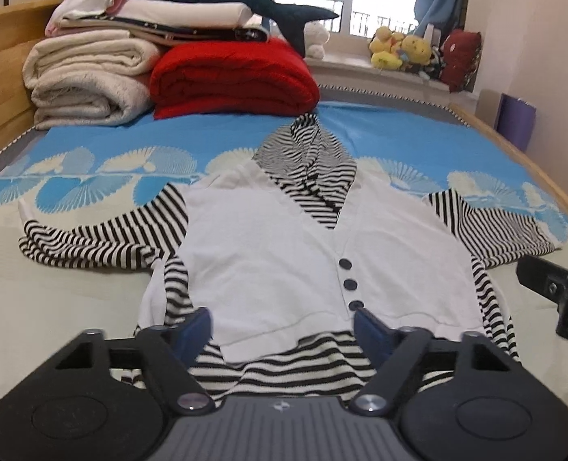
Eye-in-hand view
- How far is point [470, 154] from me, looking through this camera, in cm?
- Close to 90.8 centimetres.
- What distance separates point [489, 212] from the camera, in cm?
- 59.2 centimetres from the camera.
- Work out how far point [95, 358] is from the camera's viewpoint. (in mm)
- Estimated at 70 millimetres.
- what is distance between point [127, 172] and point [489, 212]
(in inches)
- I get 35.1 inches.
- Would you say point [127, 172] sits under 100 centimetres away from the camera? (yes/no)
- yes
